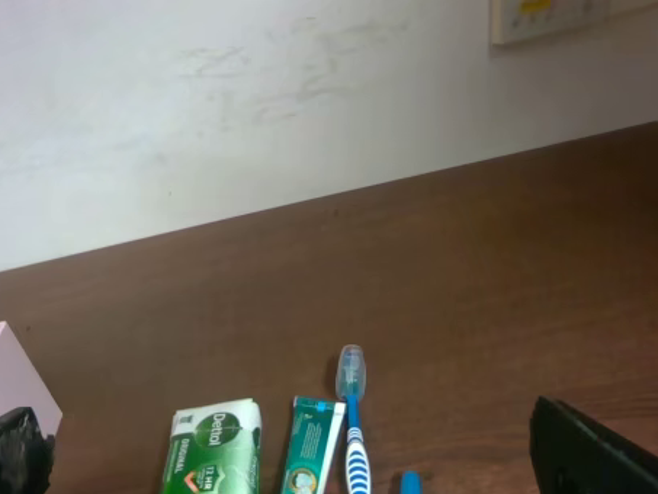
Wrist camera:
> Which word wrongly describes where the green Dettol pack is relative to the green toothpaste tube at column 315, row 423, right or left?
Right
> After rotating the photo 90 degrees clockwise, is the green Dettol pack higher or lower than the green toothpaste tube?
Higher
